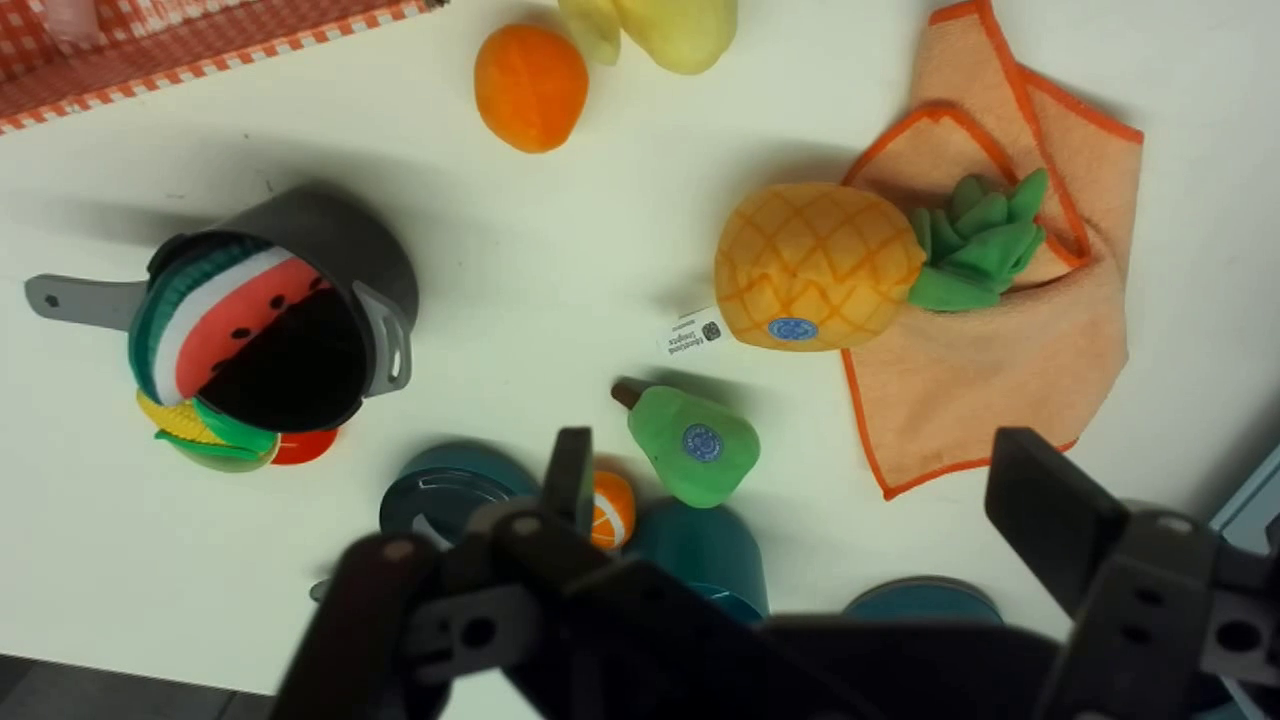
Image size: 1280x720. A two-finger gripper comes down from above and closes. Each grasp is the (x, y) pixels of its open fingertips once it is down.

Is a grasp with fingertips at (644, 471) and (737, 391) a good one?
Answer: Yes

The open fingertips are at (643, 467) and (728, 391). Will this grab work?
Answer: Yes

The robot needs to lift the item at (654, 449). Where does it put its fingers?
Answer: [[643, 465], [730, 394]]

